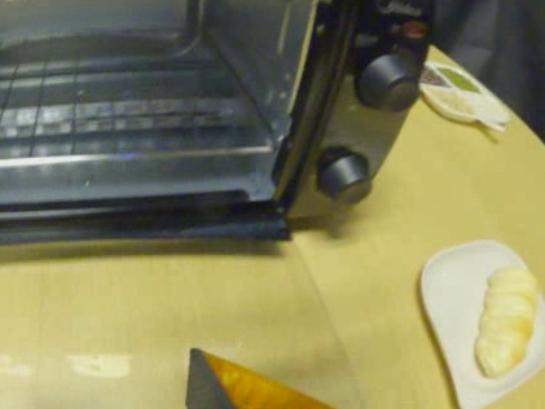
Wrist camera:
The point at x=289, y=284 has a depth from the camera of 27.4 centimeters.
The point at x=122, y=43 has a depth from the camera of 36.1 centimeters.
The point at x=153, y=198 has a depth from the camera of 24.9 centimeters.
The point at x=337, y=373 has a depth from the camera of 24.0 centimeters.
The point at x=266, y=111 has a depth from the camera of 26.8 centimeters.
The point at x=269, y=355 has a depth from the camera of 23.7 centimeters.
